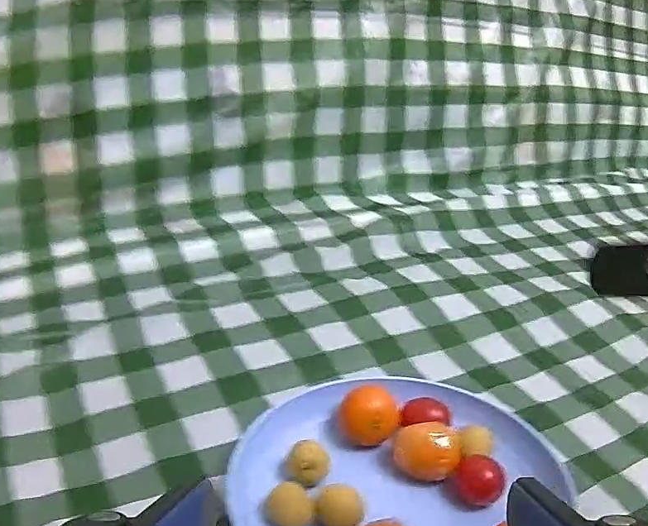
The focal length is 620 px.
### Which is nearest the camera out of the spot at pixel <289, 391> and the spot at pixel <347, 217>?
The spot at pixel <289, 391>

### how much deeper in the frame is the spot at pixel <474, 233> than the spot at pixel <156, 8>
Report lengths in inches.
4.2 inches

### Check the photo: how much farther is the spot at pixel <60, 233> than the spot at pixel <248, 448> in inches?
10.2 inches

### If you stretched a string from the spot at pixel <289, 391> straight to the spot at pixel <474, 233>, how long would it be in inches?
14.1 inches

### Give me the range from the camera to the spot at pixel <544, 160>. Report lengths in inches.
34.4 inches

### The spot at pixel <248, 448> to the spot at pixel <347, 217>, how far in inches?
14.9 inches

